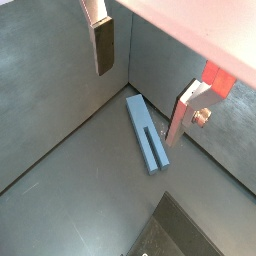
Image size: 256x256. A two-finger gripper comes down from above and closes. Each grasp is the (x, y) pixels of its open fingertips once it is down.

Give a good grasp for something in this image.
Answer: [[131, 136], [157, 127]]

